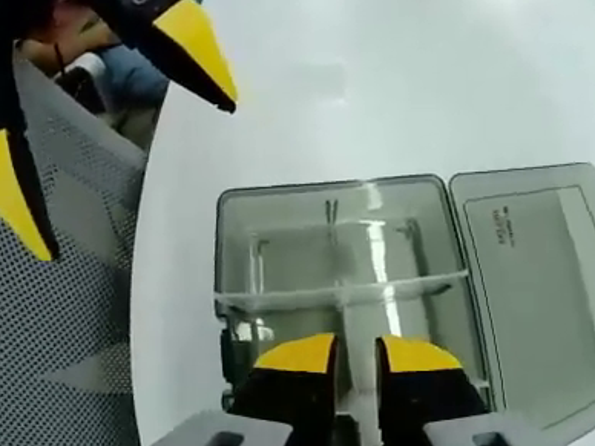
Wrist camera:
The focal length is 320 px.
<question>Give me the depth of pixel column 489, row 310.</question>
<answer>13.3 centimeters.</answer>
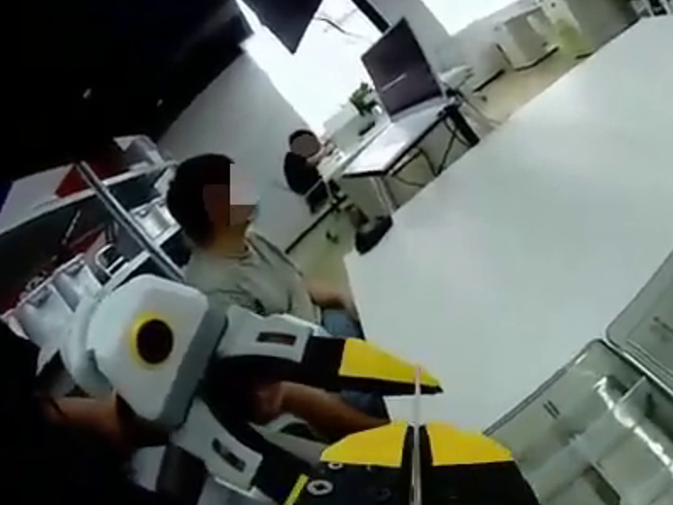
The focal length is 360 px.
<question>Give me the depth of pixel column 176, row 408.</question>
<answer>16.7 centimeters.</answer>
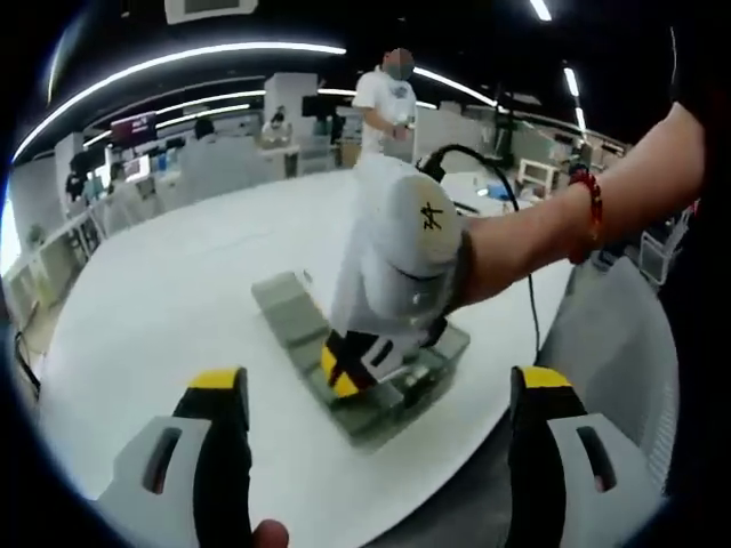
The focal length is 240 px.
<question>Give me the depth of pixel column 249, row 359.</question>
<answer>25.7 centimeters.</answer>
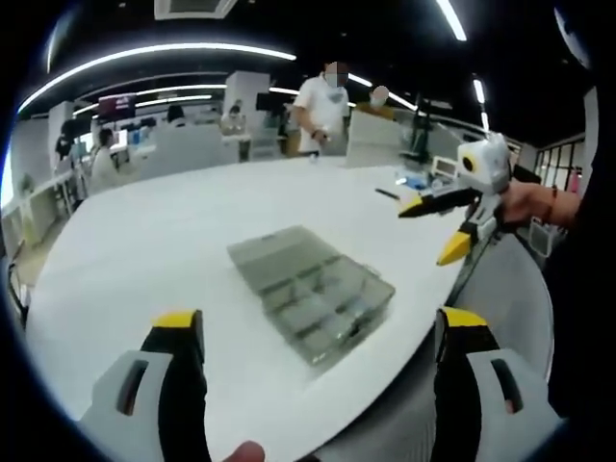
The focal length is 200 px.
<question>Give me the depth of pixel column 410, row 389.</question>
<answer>17.6 centimeters.</answer>
